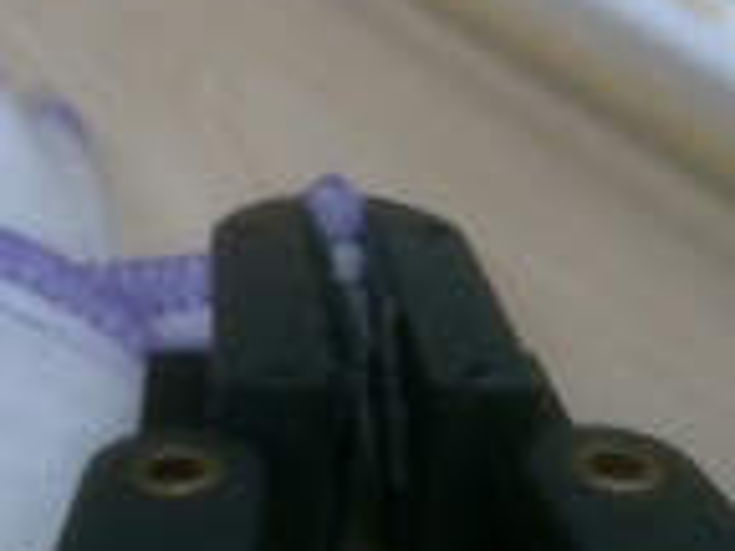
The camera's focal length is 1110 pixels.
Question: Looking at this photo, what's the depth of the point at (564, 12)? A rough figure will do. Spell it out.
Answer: twenty-four centimetres

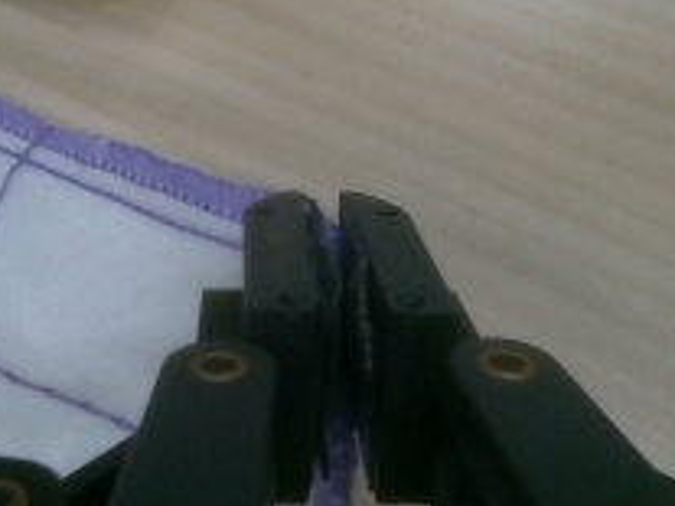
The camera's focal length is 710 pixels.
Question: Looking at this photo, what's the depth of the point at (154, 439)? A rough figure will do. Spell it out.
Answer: six centimetres

